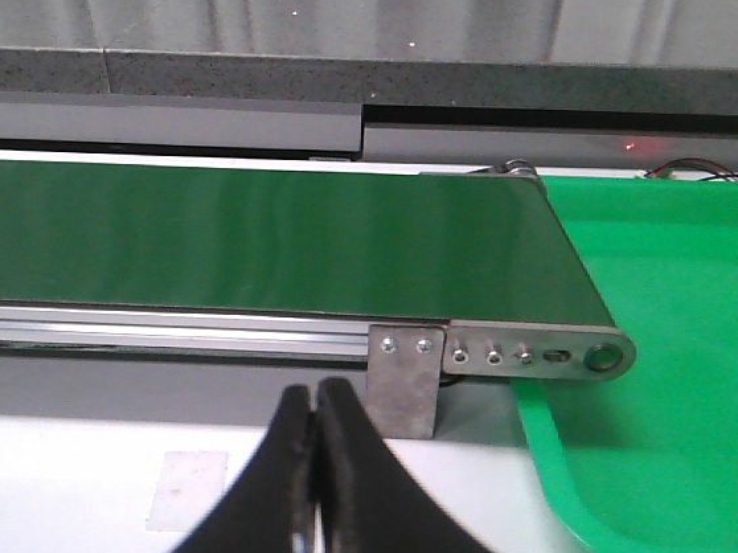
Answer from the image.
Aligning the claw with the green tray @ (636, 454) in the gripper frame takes 0.151 m right and 0.128 m down.
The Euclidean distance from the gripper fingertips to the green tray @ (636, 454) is 0.256 m.
